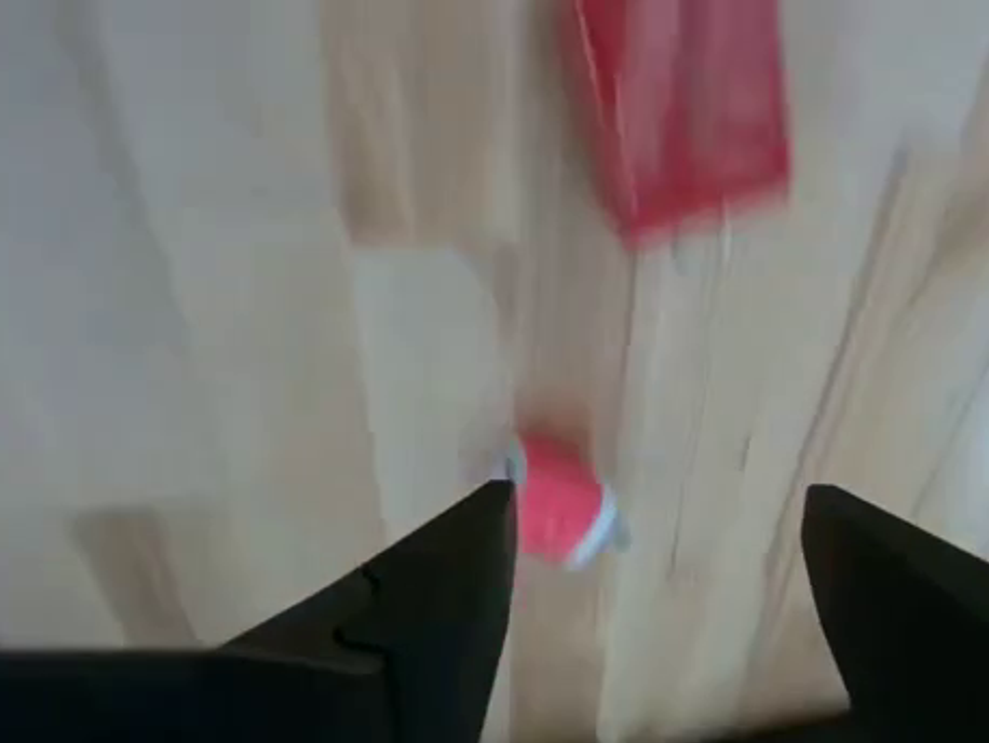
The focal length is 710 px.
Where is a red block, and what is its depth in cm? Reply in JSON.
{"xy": [674, 61], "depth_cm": 14.7}
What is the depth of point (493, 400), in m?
0.218
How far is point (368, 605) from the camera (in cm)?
6.6
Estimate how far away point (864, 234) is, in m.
0.218
